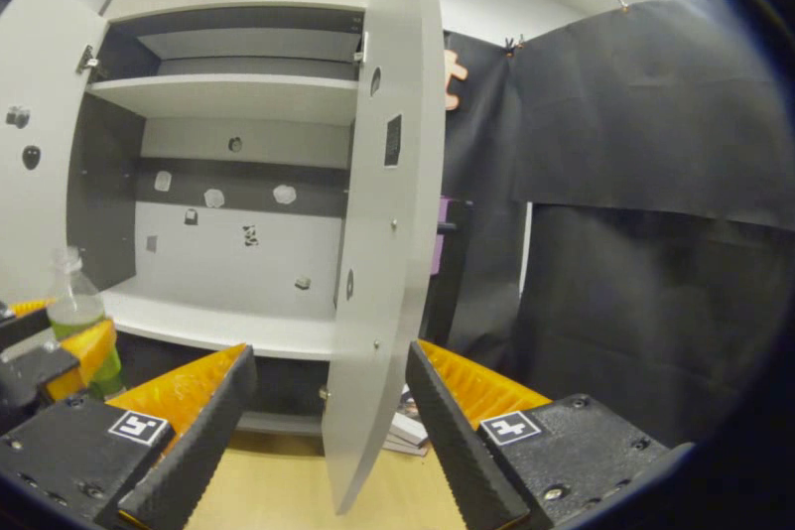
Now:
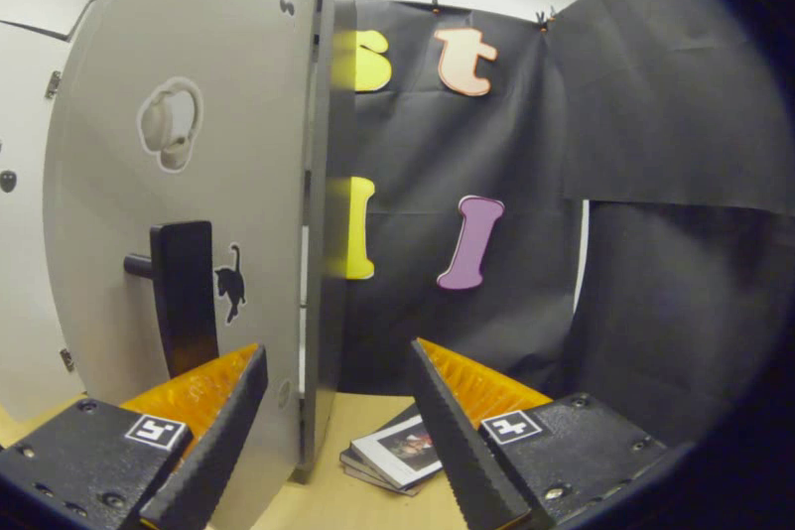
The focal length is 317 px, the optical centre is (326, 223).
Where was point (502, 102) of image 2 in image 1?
[467, 117]
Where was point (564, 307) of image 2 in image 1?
[510, 293]
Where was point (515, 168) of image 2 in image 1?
[472, 174]
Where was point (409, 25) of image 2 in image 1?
hidden
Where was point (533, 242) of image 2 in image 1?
[484, 237]
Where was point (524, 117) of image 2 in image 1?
[484, 131]
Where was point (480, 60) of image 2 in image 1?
[453, 78]
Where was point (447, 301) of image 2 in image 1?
hidden
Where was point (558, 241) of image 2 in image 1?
[505, 236]
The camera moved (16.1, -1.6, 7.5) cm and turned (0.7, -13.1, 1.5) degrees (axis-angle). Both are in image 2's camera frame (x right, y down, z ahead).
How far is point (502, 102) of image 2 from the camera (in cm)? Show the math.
In image 1: (467, 117)
Lens distortion: too large to triangulate
Depth ~ 73.9 cm
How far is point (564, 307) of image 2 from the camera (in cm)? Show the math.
In image 1: (510, 293)
Lens distortion: too large to triangulate
Depth ~ 73.0 cm
